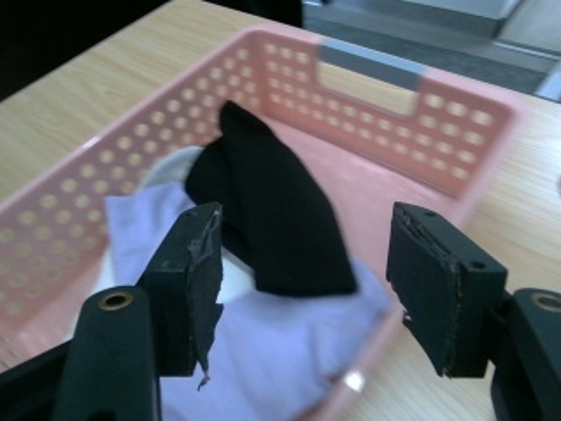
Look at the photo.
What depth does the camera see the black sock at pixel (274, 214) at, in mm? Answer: 234 mm
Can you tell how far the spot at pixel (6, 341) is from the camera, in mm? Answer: 234 mm
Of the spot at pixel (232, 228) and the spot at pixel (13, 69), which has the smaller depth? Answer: the spot at pixel (232, 228)
